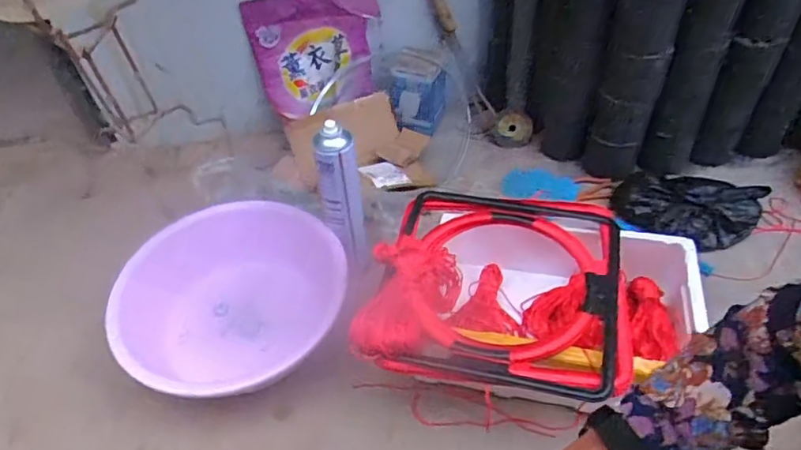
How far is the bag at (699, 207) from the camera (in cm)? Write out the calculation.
Edge pixels: (609, 202), (758, 222)
Actual size ≈ 28.7 cm
Size in pixels = sqrt((758 - 609)^2 + (222 - 202)^2) = 150 px
Focal length ≈ 550 px
Distance = focal length * actual size / size in pixels = 550 * 28.7 / 150 = 105.2 cm
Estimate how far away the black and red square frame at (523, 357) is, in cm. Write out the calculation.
Edge pixels: (400, 359), (631, 359)
Actual size ≈ 34.0 cm
Size in pixels = 631 - 400 = 231 px
Distance = focal length * actual size / size in pixels = 550 * 34.0 / 231 = 81.0 cm
